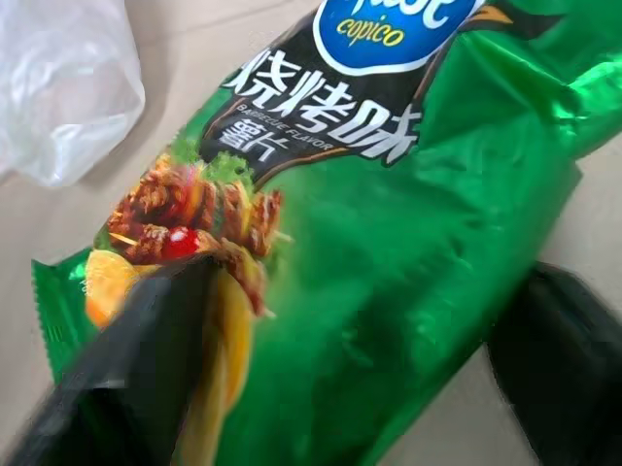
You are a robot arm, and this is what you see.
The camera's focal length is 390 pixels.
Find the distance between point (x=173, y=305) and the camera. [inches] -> 2.9 in.
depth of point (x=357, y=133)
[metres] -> 0.099 m.
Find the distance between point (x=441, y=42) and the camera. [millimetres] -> 94 mm.
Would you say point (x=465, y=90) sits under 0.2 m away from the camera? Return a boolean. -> True
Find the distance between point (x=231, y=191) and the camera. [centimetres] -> 10.2 cm.
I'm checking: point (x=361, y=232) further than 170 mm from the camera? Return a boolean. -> False
